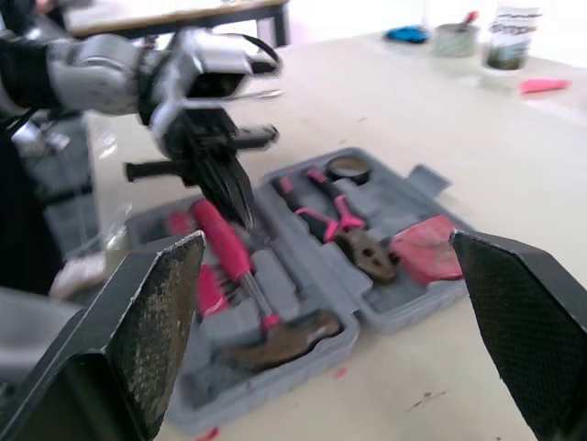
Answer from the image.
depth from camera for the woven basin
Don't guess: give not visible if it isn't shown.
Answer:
not visible
Give me the depth of the point at (289, 209).
Answer:
About 0.314 m
Where in the image do you see a hammer, and how far from the camera (in meters)? Don't guess: give not visible if it isn't shown.
Answer:
(229, 253), 0.275 m
